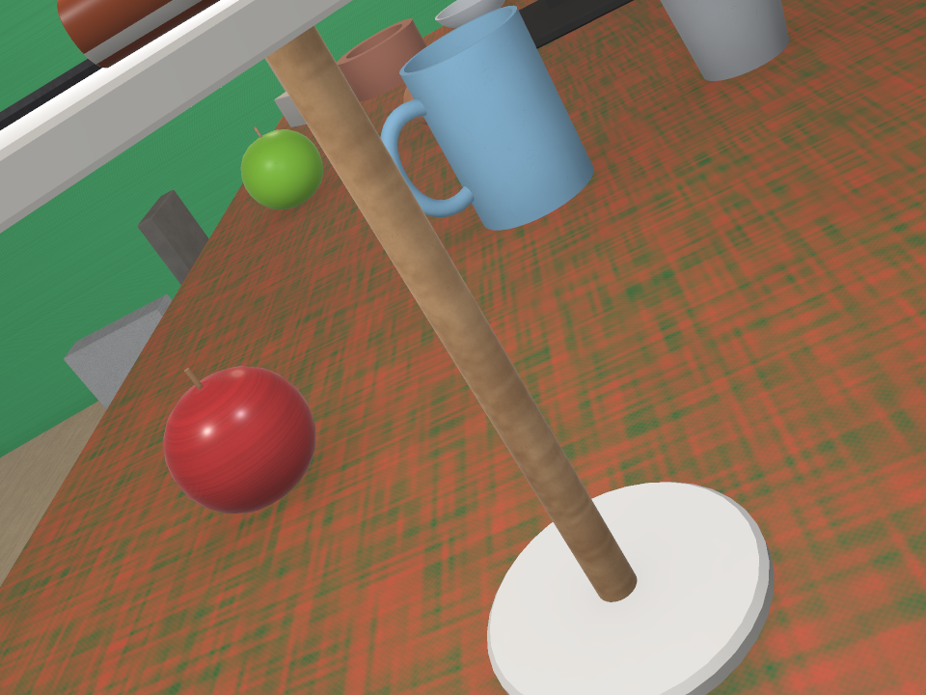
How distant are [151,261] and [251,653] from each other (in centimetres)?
319.9

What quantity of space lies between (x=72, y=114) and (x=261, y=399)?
28.3 cm

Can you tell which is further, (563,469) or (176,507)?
(176,507)

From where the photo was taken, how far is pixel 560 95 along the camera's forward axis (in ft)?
2.349

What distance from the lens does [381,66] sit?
1.054 m

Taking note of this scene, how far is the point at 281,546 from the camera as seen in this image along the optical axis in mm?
387

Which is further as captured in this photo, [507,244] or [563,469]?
[507,244]

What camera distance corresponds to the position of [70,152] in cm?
11.8

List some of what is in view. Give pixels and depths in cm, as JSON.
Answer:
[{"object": "mug", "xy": [493, 123], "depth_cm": 51.0}]

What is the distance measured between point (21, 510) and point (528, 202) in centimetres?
292.1

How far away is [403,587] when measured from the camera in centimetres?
32.6

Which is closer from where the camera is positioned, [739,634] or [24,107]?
[24,107]

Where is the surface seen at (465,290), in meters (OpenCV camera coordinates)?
(0.001, -0.013, 0.219)

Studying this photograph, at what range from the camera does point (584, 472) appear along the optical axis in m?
0.328

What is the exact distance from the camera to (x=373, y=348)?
1.652 ft

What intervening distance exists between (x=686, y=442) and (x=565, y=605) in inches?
3.02

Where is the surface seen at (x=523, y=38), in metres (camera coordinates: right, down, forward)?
(0.033, -0.168, 0.509)

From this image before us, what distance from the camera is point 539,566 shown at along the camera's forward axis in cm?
28.8
